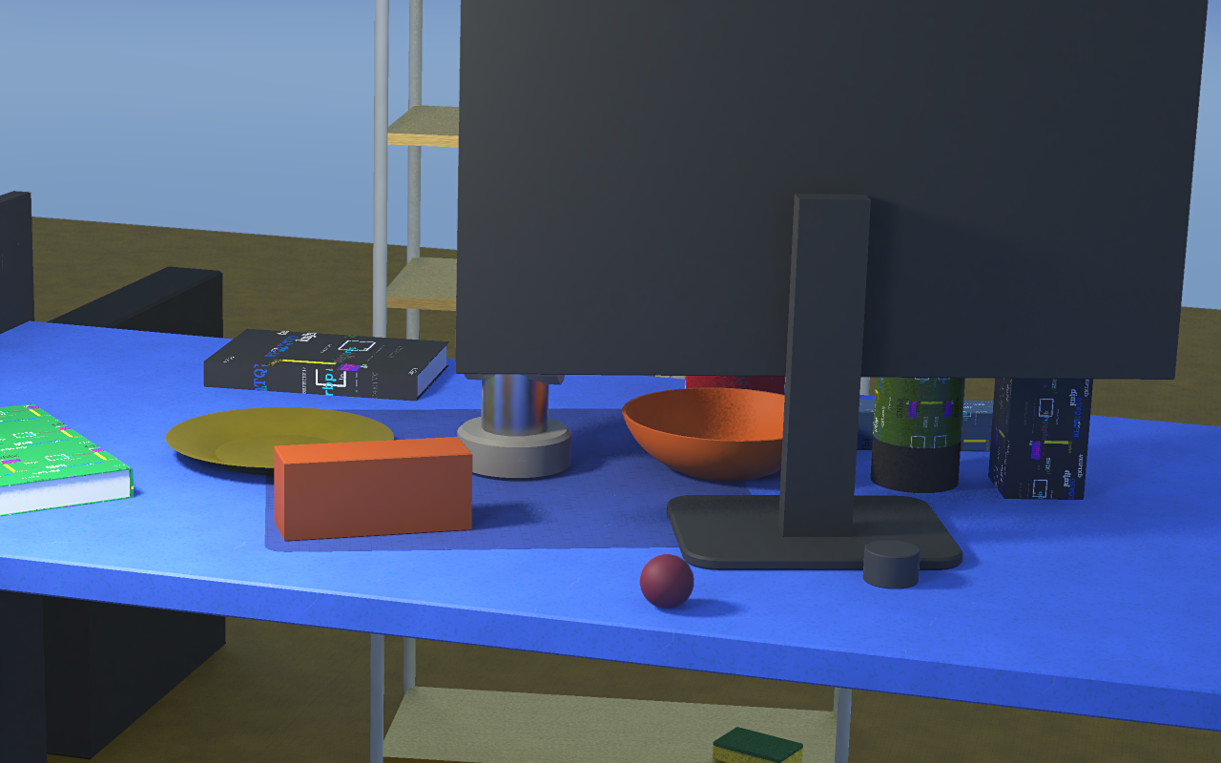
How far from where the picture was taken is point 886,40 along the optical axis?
1.888 meters

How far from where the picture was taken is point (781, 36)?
6.168 feet

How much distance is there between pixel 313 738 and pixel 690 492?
1501 mm

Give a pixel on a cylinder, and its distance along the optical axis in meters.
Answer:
(891,564), 1.862 meters

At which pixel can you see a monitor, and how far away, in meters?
(824, 216), 1.890 meters

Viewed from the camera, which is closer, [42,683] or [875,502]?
[875,502]

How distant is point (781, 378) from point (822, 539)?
44.1 centimetres

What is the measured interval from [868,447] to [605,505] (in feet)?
1.010

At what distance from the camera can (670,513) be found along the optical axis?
2009mm

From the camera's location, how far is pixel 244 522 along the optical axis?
6.498ft

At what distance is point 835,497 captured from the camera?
1.947m

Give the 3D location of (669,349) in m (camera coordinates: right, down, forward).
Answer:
(0.046, -0.025, 1.933)

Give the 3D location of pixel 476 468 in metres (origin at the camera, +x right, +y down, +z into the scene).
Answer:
(-0.115, 0.075, 2.118)

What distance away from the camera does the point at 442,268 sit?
339.6 cm

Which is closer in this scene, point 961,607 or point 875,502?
point 961,607

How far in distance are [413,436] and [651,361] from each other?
37.9 centimetres

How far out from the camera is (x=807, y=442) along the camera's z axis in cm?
193.4

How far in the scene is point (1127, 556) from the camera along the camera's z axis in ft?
6.438

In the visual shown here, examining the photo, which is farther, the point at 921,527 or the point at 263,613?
the point at 921,527
